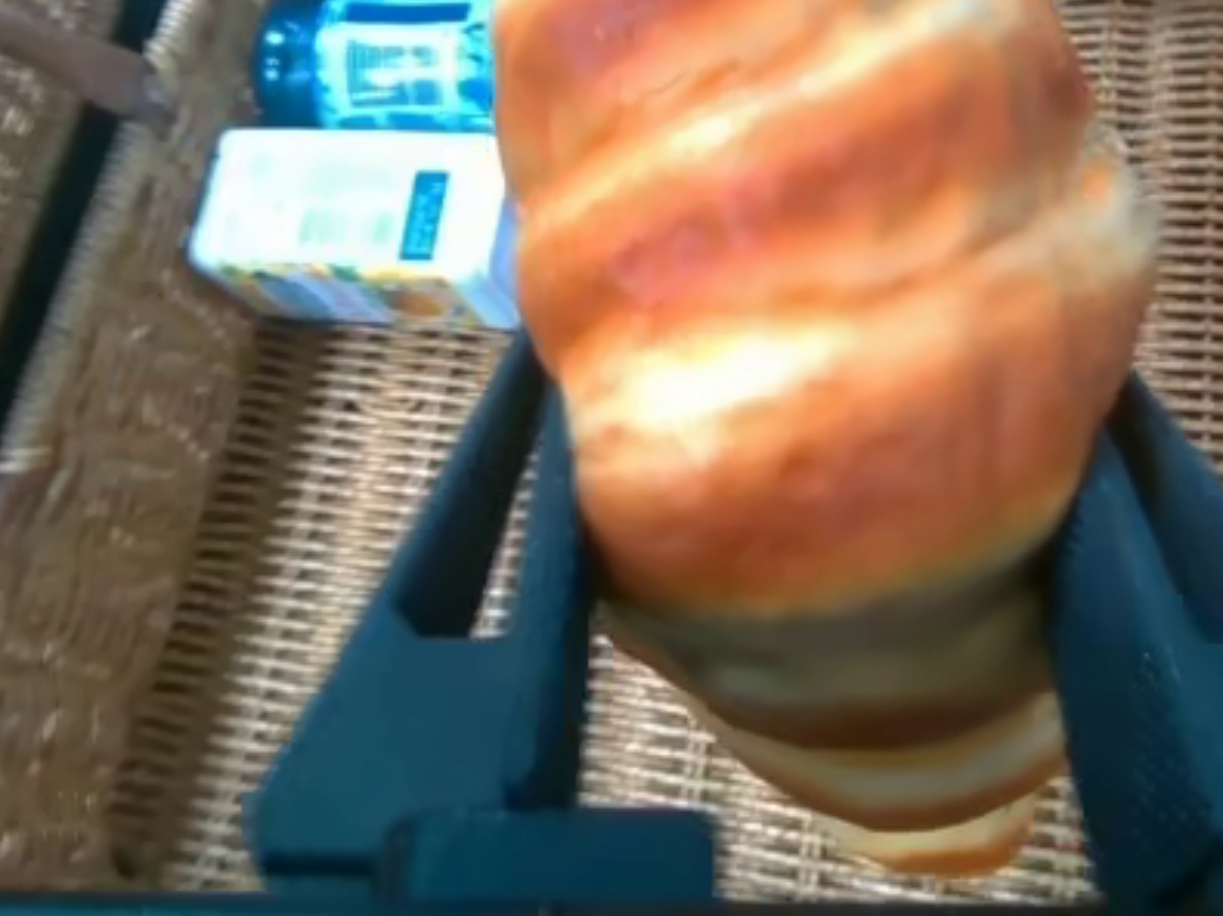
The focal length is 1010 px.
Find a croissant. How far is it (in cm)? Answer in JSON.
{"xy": [812, 295], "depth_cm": 8.4}
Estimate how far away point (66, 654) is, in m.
0.232
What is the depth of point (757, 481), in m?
0.083
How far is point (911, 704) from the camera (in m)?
0.103
